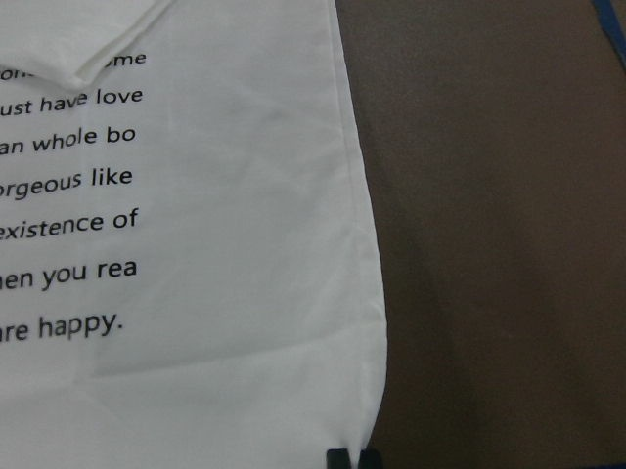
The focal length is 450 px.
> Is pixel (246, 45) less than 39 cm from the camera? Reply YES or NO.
YES
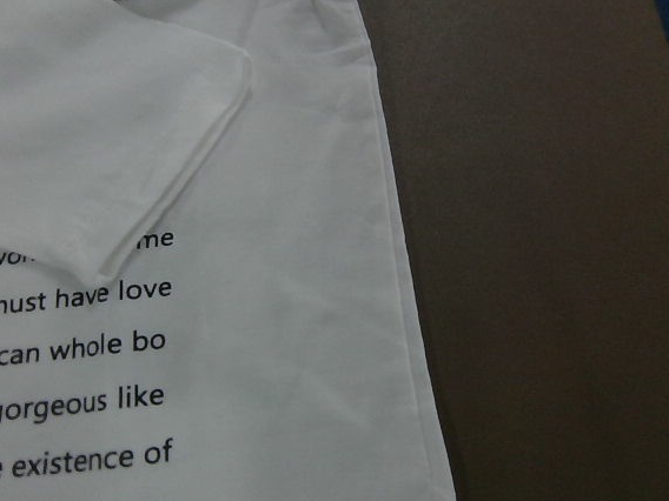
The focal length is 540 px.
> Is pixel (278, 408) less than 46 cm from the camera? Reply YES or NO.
YES
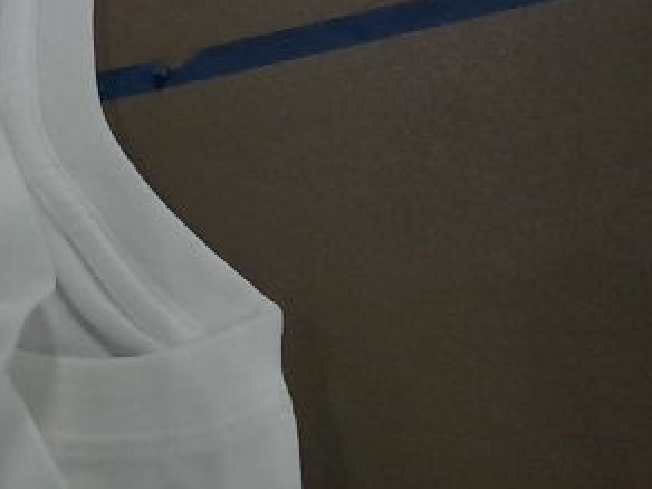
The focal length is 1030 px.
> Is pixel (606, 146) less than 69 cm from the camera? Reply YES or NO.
YES
